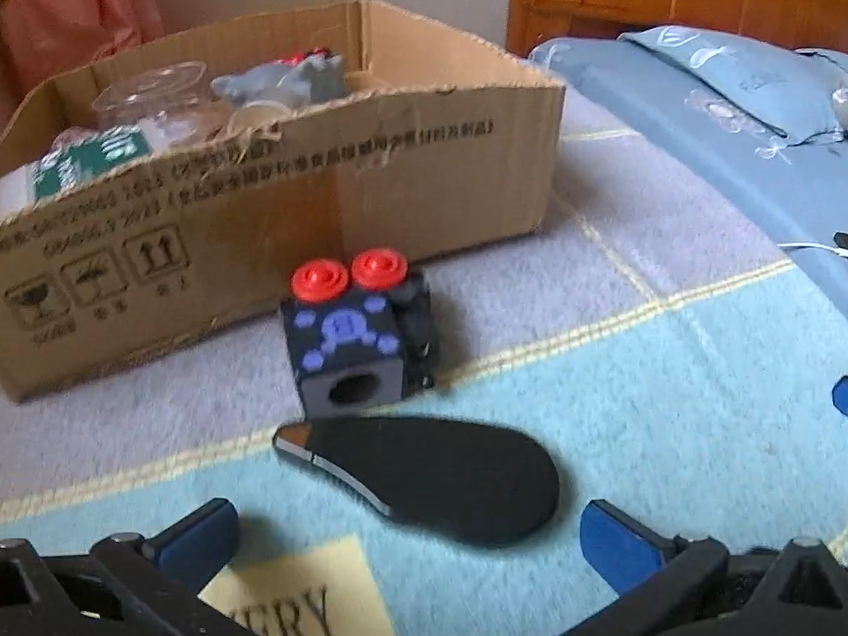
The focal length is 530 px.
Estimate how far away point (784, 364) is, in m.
0.192
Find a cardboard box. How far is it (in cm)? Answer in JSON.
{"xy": [275, 188], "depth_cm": 16.2}
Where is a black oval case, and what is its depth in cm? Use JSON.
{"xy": [438, 474], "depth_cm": 14.8}
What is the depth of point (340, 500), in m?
0.156
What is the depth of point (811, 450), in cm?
16.4
